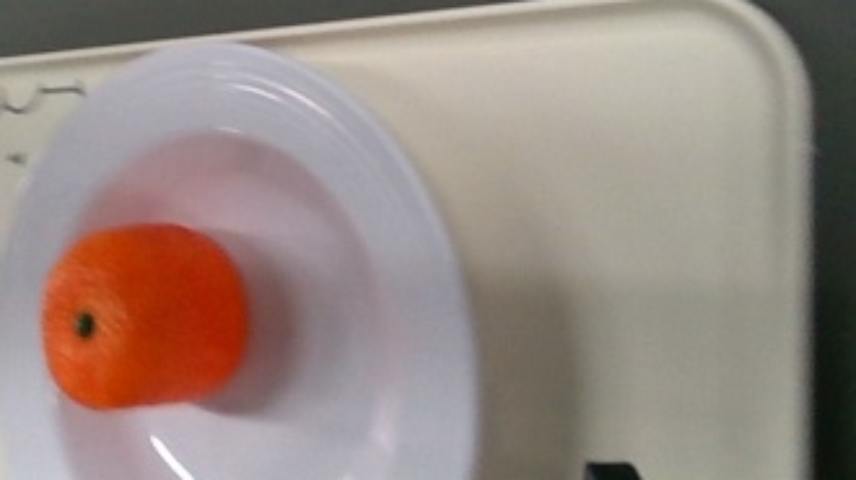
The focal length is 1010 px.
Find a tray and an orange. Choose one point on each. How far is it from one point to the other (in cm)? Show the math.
Tray: at (613, 141), depth ≈ 29.8 cm
Orange: at (146, 302), depth ≈ 32.0 cm
Offset across the image ≈ 15.2 cm
Depth offset = 32.0 − 29.8 = 2.2 cm
Distance = √(offset across the image² + depth offset²) = √(15.2² + 2.2²) = 15.4 cm
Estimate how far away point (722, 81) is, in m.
0.281
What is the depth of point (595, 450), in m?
0.296
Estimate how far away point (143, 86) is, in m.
0.403
